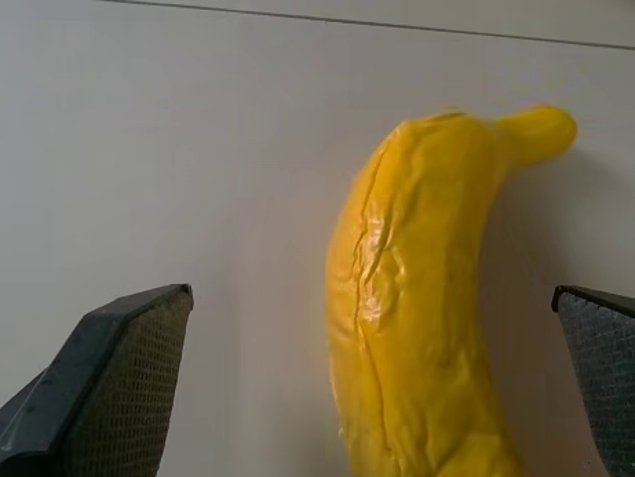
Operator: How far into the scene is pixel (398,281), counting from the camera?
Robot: about 10.6 cm
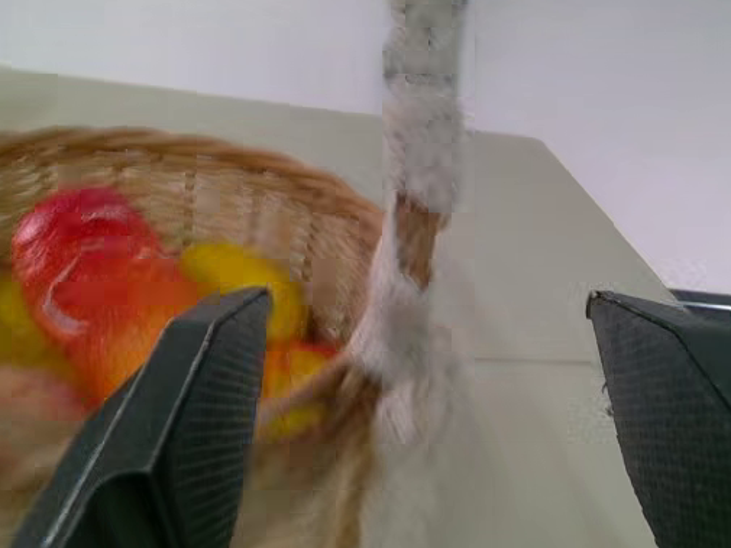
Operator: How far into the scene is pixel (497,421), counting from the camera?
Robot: about 27.2 cm
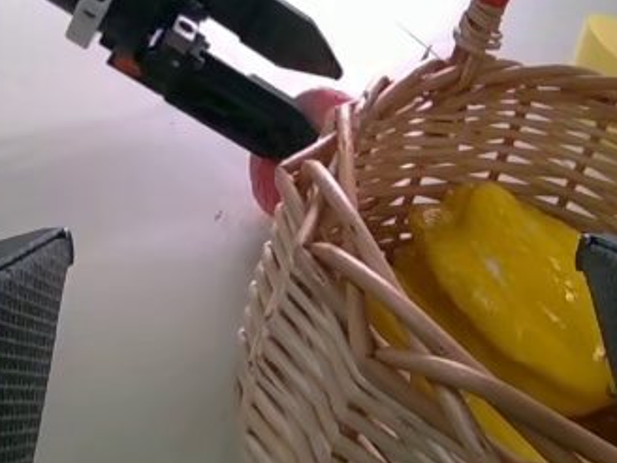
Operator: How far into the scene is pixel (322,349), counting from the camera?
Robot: about 16.8 cm
